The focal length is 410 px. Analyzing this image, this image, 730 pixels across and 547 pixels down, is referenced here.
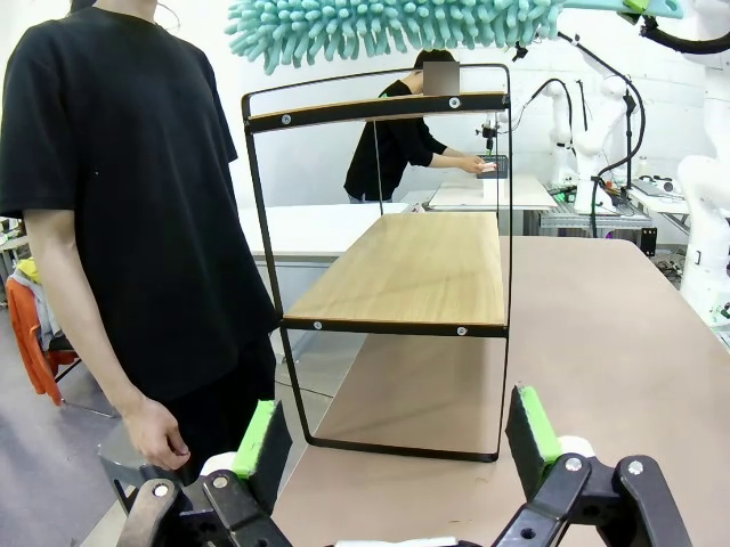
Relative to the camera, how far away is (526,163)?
301.7 cm

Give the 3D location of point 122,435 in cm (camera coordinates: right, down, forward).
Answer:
(-76.3, 43.0, 104.2)

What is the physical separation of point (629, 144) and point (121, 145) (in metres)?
2.400

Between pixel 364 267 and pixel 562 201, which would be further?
pixel 562 201

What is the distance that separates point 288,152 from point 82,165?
76.17 inches

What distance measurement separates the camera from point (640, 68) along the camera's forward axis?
247.9 cm

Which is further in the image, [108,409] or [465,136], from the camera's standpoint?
[465,136]

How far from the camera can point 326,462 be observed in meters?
0.408

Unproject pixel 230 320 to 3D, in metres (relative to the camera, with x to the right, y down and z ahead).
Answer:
(-0.235, 0.043, 0.649)

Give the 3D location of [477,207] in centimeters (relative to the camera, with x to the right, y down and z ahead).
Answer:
(45.6, -38.1, 174.8)

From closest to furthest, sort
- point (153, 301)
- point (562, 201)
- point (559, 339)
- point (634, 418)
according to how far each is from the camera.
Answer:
point (634, 418) < point (153, 301) < point (559, 339) < point (562, 201)

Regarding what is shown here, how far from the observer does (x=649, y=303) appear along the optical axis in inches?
25.04

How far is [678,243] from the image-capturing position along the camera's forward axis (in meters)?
3.096

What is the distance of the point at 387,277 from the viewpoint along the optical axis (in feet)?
1.417

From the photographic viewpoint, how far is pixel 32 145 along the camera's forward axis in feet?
1.077

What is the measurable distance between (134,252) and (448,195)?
5.523 feet

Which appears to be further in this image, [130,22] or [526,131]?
[526,131]

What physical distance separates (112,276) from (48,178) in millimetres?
153

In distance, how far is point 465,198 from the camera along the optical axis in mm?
1853

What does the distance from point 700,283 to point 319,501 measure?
3.085ft

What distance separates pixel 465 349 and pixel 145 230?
47.0 cm

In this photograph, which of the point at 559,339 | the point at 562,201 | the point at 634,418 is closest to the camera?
the point at 634,418

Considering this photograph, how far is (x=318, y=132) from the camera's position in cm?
258.5
